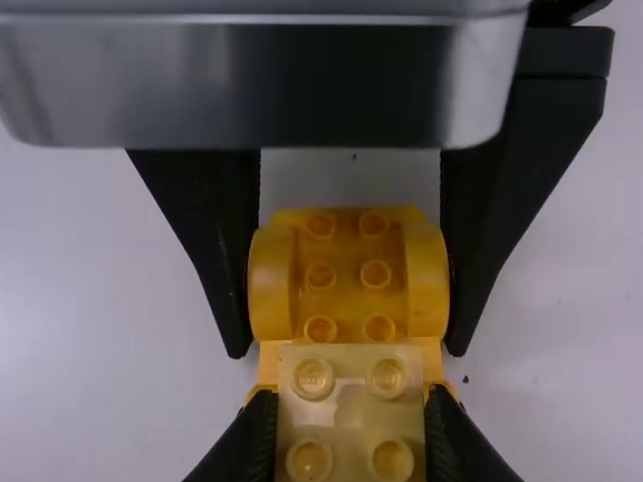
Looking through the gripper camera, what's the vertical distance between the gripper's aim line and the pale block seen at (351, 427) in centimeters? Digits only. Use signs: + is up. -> -0.2
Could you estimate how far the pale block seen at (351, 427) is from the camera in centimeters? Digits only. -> 9.4
